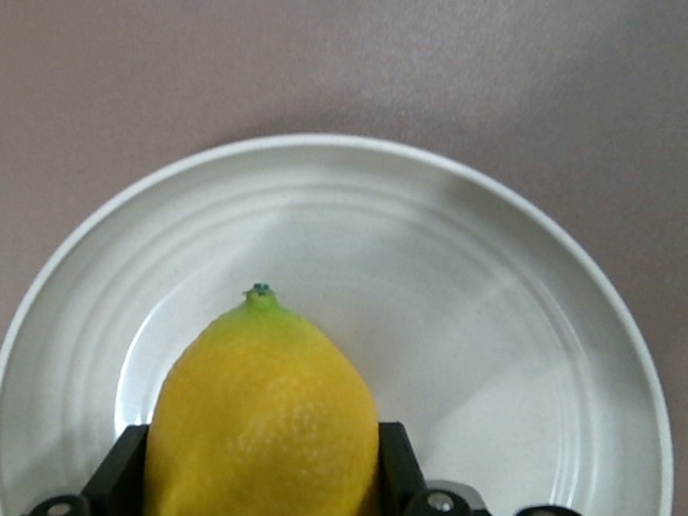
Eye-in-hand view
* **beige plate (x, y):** x=515, y=326
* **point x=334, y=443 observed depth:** 13.0 centimeters
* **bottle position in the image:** Not in the image
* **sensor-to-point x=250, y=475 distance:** 12.2 centimeters
